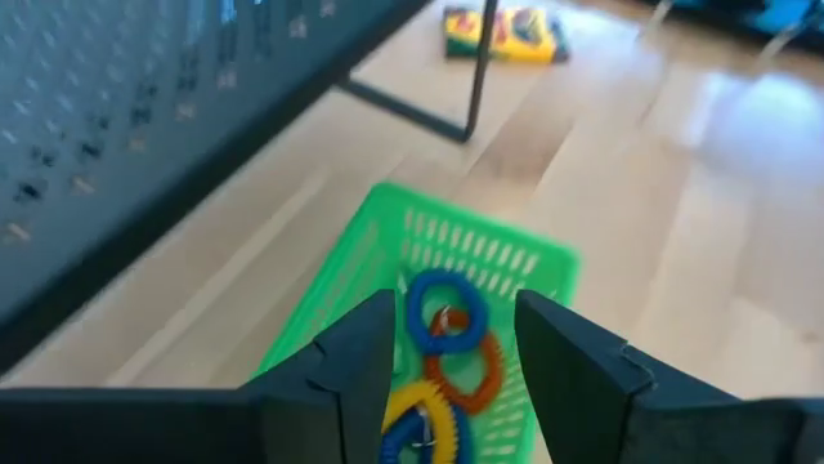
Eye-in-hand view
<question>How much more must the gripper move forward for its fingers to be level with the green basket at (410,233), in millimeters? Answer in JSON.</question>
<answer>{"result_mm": 132}</answer>
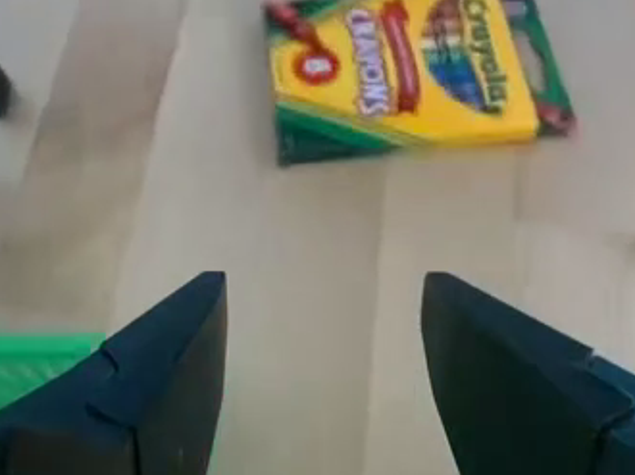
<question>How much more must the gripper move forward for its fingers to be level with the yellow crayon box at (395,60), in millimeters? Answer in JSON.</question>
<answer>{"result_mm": 151}</answer>
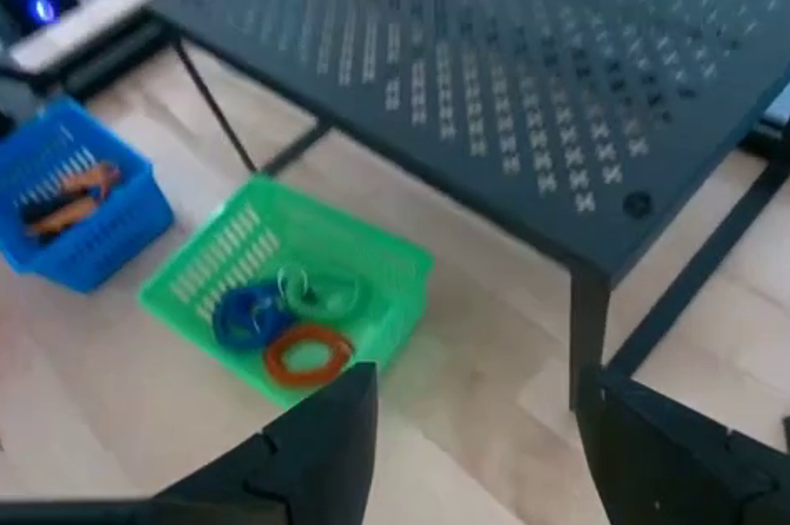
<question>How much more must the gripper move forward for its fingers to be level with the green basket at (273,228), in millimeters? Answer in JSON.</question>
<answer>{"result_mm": 281}</answer>
